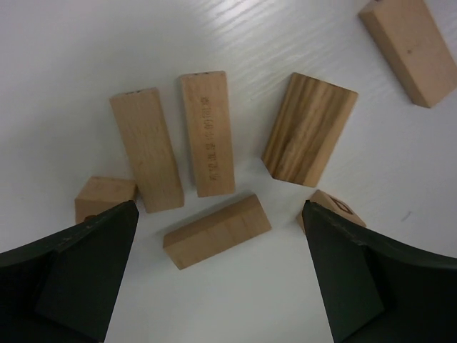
Q1. Going to the lettered block at (205, 93) after the dark-grained wood block at (316, 107), would the gripper head left or right?
A1. Left.

Q2. Imagine showing someone this image flipped left-to-right; which object would they see farther left, the dark-grained wood block at (316, 107) or the lettered block at (205, 93)?
A2. The dark-grained wood block.

